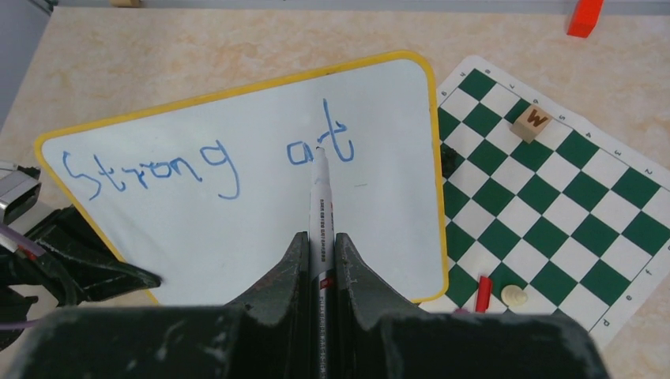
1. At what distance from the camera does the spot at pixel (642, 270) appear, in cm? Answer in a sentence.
It's 37.1 cm away.
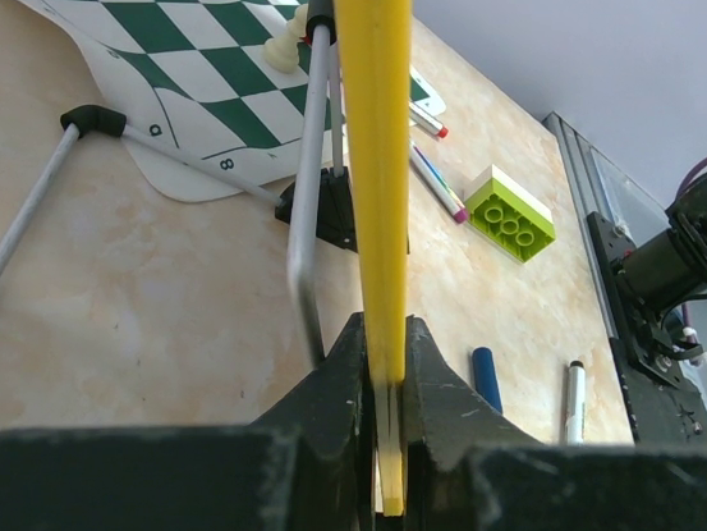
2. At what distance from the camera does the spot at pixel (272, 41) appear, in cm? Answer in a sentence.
It's 34.7 cm away.
